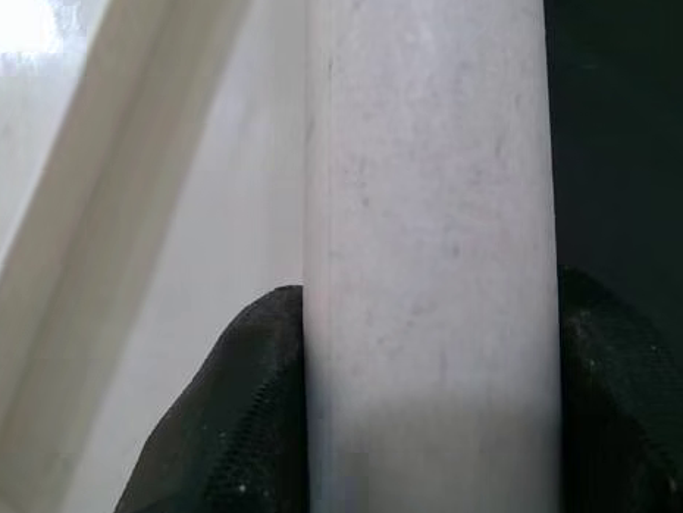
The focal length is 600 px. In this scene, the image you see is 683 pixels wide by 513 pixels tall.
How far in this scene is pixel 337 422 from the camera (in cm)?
7.2

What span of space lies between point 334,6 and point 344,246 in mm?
31

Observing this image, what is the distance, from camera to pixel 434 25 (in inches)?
2.80

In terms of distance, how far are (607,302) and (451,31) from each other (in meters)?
0.040

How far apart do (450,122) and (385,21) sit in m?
0.015

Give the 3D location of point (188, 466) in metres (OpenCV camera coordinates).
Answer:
(-0.015, 0.021, 0.062)

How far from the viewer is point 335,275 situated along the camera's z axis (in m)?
0.073

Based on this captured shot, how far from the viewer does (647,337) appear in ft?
0.228

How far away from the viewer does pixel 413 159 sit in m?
0.069

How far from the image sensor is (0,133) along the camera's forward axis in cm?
13.9

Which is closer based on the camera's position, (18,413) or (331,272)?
(331,272)

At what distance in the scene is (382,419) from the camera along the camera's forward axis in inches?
2.72

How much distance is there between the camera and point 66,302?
4.59 inches

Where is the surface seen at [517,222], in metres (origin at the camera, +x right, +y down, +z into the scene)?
(0.021, -0.004, 0.070)

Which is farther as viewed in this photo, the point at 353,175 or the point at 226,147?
the point at 226,147

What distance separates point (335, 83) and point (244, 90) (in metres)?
0.063

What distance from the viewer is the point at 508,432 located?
0.225 ft

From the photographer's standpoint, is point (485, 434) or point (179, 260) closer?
point (485, 434)

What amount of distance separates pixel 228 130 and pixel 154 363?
5.3 centimetres

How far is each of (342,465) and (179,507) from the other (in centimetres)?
2.0

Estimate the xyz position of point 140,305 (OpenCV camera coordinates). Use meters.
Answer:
(-0.037, 0.009, 0.113)
